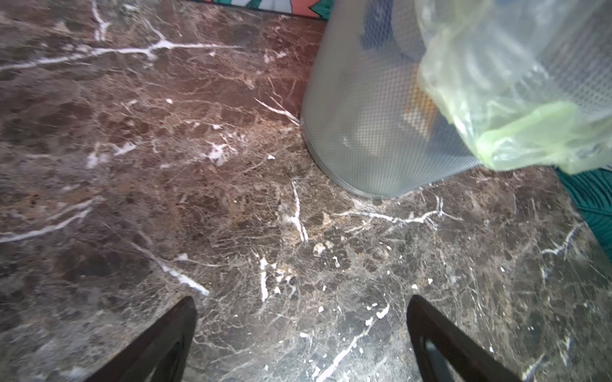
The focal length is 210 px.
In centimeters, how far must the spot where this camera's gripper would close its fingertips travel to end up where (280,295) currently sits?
14.4

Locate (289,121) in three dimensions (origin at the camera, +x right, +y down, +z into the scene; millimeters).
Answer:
(-15, -83, 305)

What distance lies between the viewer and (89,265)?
0.186 m

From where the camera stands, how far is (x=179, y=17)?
1.007ft

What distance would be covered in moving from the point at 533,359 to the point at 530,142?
342 mm

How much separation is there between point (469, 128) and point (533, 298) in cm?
38.3

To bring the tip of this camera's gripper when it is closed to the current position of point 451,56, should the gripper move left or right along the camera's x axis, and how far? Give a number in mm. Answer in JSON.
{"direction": "right", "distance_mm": 82}

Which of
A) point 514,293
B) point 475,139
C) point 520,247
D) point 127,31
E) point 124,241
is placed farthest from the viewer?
point 520,247

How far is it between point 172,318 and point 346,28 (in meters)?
0.223

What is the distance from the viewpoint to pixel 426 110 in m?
0.168

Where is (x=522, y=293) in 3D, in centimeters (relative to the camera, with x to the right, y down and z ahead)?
(34.2, 15.8, 32.9)

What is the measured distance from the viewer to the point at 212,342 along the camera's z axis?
0.638 ft

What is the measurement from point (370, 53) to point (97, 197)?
0.275 m

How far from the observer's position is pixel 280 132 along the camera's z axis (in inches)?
11.58

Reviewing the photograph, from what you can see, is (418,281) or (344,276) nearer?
(344,276)

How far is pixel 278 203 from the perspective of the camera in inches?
10.18

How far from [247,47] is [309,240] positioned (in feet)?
0.922

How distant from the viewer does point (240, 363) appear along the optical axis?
19.6 cm

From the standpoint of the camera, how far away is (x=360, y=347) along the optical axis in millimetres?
232

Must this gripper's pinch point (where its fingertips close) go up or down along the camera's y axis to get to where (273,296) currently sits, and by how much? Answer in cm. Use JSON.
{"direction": "down", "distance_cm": 5.8}

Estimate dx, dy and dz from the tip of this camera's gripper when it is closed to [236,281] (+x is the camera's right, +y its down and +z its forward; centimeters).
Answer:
(-6.3, 4.1, 12.3)

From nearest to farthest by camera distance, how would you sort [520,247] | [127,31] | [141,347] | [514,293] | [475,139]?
1. [141,347]
2. [475,139]
3. [127,31]
4. [514,293]
5. [520,247]

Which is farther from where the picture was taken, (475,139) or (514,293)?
(514,293)

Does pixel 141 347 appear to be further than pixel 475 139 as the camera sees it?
No

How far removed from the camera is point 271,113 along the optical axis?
30.0 centimetres

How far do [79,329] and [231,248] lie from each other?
126mm

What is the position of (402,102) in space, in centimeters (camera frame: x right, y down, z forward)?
(8.4, -6.3, 17.6)
